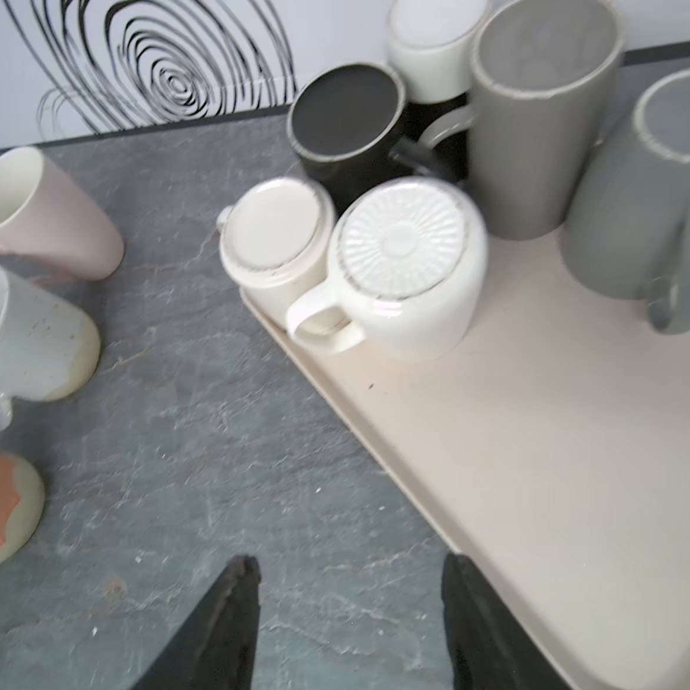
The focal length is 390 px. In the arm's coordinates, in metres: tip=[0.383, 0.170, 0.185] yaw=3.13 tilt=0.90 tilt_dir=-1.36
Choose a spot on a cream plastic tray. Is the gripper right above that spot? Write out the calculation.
Cream plastic tray: at (653, 488)
Spot straight below the gripper: (422, 545)
Error right in the image ≈ 0.134 m
Error up in the image ≈ 0.028 m
Image right, in the arm's axes = (cos(yaw), sin(yaw)) = (cos(3.13), sin(3.13)) = (-1.000, 0.012)
Image up, in the arm's axes = (-sin(yaw), cos(yaw)) = (-0.012, -1.000)
Move = error right · image right + error up · image up = 0.134 · (-1.000, 0.012) + 0.028 · (-0.012, -1.000) = (-0.134, -0.026) m
Goal = tip + move = (0.383, 0.170) + (-0.134, -0.026) = (0.249, 0.144) m
Length of the move = √((-0.134)² + (-0.026)²) = 0.136 m
Lined up (within 0.02 m)? 0.136 ≥ 0.02, so no
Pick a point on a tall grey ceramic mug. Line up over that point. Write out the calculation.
Tall grey ceramic mug: at (677, 182)
Spot straight below the gripper: (422, 545)
Error right in the image ≈ 0.141 m
Error up in the image ≈ 0.147 m
Image right, in the arm's axes = (cos(yaw), sin(yaw)) = (cos(3.13), sin(3.13)) = (-1.000, 0.012)
Image up, in the arm's axes = (-sin(yaw), cos(yaw)) = (-0.012, -1.000)
Move = error right · image right + error up · image up = 0.141 · (-1.000, 0.012) + 0.147 · (-0.012, -1.000) = (-0.143, -0.145) m
Goal = tip + move = (0.383, 0.170) + (-0.143, -0.145) = (0.240, 0.025) m
Length of the move = √((-0.143)² + (-0.145)²) = 0.204 m
Lined up before moving (within 0.02 m)? 0.204 ≥ 0.02, so no
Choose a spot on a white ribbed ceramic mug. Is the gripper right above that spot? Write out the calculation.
White ribbed ceramic mug: at (402, 244)
Spot straight below the gripper: (422, 545)
Error right in the image ≈ 0.011 m (measured in the arm's xy plane; from this camera angle, the point appears left of the landing spot)
Error up in the image ≈ 0.146 m
Image right, in the arm's axes = (cos(yaw), sin(yaw)) = (cos(3.13), sin(3.13)) = (-1.000, 0.012)
Image up, in the arm's axes = (-sin(yaw), cos(yaw)) = (-0.012, -1.000)
Move = error right · image right + error up · image up = 0.011 · (-1.000, 0.012) + 0.146 · (-0.012, -1.000) = (-0.013, -0.146) m
Goal = tip + move = (0.383, 0.170) + (-0.013, -0.146) = (0.370, 0.024) m
Length of the move = √((-0.013)² + (-0.146)²) = 0.147 m
Lined up (within 0.02 m)? 0.147 ≥ 0.02, so no
